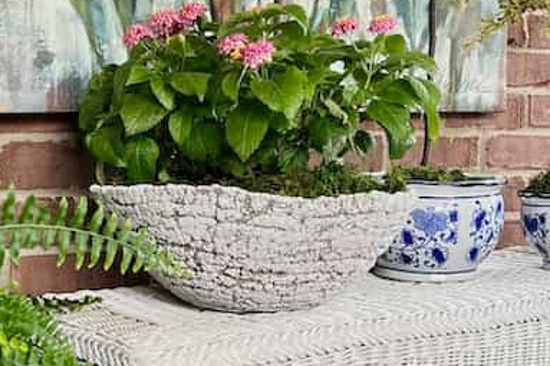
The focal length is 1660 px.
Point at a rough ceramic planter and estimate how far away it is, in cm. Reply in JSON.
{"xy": [260, 241], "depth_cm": 180.6}
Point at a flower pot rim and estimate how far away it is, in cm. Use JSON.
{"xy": [249, 191], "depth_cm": 181.4}
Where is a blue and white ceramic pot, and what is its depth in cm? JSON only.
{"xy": [447, 231], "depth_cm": 206.0}
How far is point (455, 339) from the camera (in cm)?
195.4
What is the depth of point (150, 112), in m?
1.867
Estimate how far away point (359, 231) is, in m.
1.843
